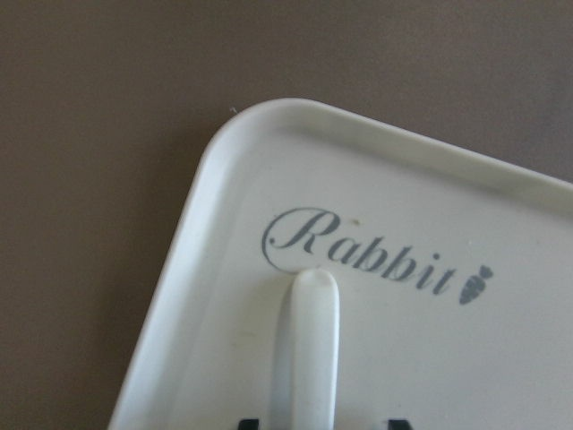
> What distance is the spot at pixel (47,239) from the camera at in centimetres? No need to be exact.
16 cm.
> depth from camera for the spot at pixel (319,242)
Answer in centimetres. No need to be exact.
16 cm.
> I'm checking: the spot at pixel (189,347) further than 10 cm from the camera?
Yes.
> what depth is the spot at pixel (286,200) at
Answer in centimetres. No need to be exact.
16 cm.
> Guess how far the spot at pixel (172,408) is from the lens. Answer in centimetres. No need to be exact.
15 cm.
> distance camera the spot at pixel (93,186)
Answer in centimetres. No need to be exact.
16 cm.
